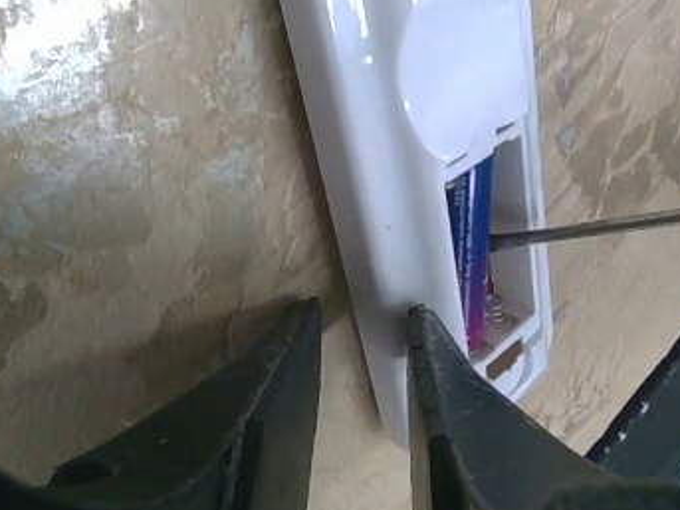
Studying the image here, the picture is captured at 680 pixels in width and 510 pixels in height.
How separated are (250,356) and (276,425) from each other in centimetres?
1.4

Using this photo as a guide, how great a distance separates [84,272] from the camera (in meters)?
0.121

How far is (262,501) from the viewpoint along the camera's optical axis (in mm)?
98

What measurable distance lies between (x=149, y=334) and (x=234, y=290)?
17 millimetres

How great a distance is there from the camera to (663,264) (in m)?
0.253

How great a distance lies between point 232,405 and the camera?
98mm

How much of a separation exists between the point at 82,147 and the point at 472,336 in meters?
0.086

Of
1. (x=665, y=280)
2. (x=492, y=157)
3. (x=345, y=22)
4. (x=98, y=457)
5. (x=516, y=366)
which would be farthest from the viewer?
(x=665, y=280)

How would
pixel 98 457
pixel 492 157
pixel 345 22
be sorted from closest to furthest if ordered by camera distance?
1. pixel 98 457
2. pixel 345 22
3. pixel 492 157

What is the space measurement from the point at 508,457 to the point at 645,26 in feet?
0.512

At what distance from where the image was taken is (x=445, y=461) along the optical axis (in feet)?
0.268

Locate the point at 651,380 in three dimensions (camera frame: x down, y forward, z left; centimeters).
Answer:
(4.6, 28.0, -11.5)

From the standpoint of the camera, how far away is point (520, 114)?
0.140 meters

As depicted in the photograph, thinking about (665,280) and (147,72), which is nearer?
(147,72)

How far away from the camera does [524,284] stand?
0.165 m

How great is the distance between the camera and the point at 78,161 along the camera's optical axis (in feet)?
0.375

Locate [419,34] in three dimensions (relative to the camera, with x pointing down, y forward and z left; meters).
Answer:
(-0.035, 0.119, -0.013)

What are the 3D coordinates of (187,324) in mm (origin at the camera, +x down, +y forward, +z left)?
(12, 137, 26)

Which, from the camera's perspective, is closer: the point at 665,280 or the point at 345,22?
the point at 345,22

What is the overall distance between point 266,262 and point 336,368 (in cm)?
3.4

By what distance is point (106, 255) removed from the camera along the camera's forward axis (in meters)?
0.123

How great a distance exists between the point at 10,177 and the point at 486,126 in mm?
77

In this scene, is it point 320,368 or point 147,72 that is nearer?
point 147,72
